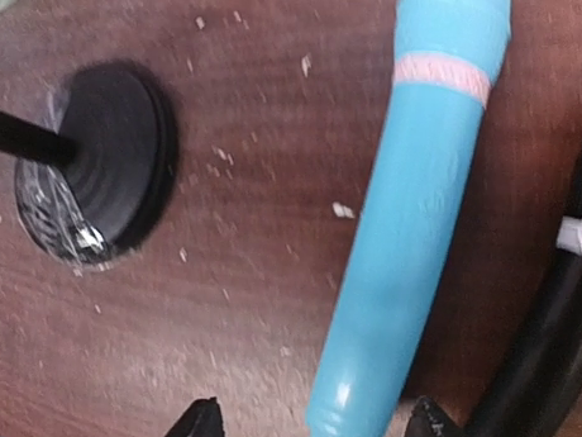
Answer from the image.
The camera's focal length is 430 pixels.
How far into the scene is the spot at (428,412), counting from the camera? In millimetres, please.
82 millimetres

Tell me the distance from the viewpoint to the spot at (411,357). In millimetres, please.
140 millimetres

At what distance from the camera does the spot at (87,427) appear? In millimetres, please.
205 millimetres

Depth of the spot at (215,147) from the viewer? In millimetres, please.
196 millimetres

